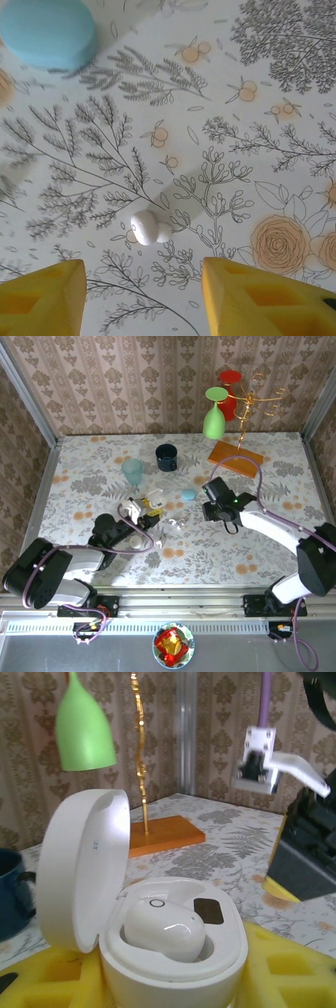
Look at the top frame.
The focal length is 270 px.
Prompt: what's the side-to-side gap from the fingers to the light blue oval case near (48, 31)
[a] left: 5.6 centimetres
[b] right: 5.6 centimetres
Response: [a]

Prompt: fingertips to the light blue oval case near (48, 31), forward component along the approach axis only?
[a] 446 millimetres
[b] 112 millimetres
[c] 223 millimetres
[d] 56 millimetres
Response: [b]

